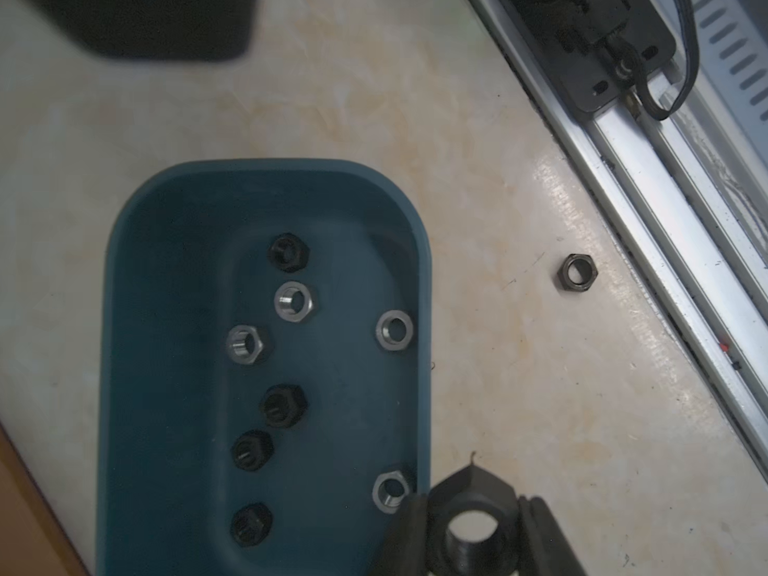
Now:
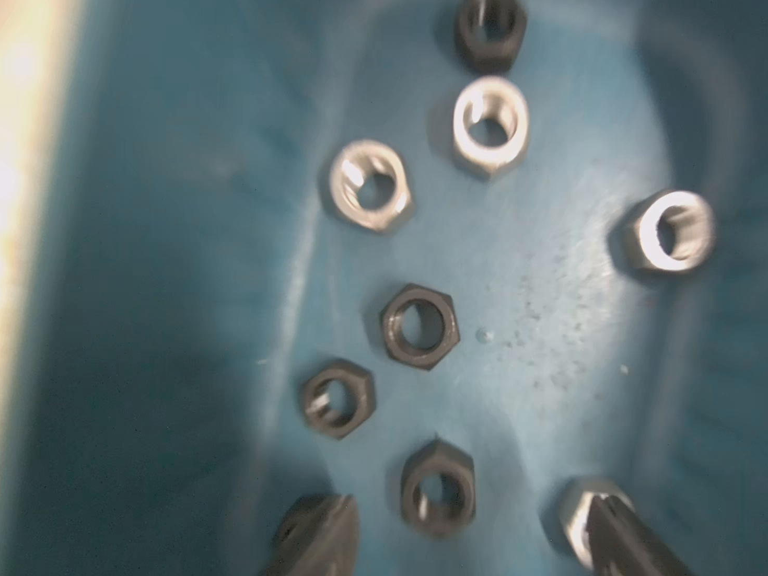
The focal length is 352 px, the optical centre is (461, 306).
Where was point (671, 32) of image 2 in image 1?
[376, 229]
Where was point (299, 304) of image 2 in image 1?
[226, 408]
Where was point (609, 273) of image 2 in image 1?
[375, 355]
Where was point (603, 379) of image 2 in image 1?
[386, 412]
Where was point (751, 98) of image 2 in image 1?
[418, 254]
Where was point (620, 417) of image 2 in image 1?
[399, 430]
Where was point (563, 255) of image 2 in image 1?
[352, 351]
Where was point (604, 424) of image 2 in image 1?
[391, 436]
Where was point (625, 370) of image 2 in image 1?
[396, 404]
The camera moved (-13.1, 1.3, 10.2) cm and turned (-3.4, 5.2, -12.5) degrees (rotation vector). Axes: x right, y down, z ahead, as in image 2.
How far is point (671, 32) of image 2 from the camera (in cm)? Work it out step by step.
Same point in image 1: (376, 229)
Lens distortion: small, but non-square pixels can throw off triangulation
Estimated depth ≈ 11.6 cm
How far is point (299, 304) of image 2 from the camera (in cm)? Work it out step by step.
Same point in image 1: (226, 408)
Lens distortion: small
Corrected for the turn = (226, 408) rotated by (3.4, -5.2, 12.5) degrees = (164, 333)
Shift in x = 164 − 299 = -135 px
Pixels from centre = 164 − 461 = -297 px
Depth = (focal length × move right − pixels from centre × move ahead) ÷ shift = (352 × (-13.1) − (-297) × 10.2) ÷ (-135) = (-4611.2 − (-3029.4)) ÷ (-135) = -1581.8 ÷ (-135) = 11.7 cm
